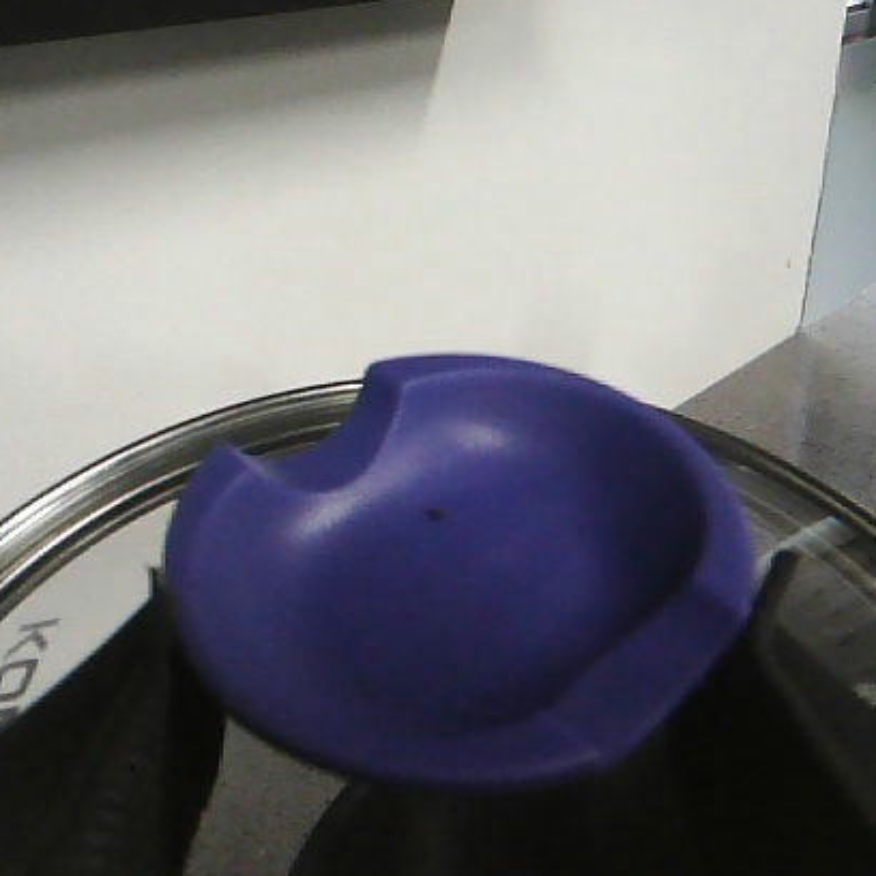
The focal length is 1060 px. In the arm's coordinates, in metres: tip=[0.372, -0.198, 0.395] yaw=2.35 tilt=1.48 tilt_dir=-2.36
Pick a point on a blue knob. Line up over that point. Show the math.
Blue knob: at (469, 593)
Where the gripper would land: (455, 652)
Error right in the picture ≈ 0.001 m
Error up in the picture ≈ 0.007 m
Picture right, in the arm's axes = (cos(yaw), sin(yaw)) = (cos(2.35), sin(2.35)) = (-0.703, 0.711)
Picture up, in the arm's axes = (-sin(yaw), cos(yaw)) = (-0.711, -0.703)
Move = error right × picture right + error up × picture up = 0.001 × (-0.703, 0.711) + 0.007 × (-0.711, -0.703) = (-0.006, -0.004) m
New position = tip + move = (0.372, -0.198) + (-0.006, -0.004) = (0.366, -0.202) m
Length of the move = √((-0.006)² + (-0.004)²) = 0.007 m
Lined up to begin with (within 0.02 m)? 0.007 < 0.02, so yes
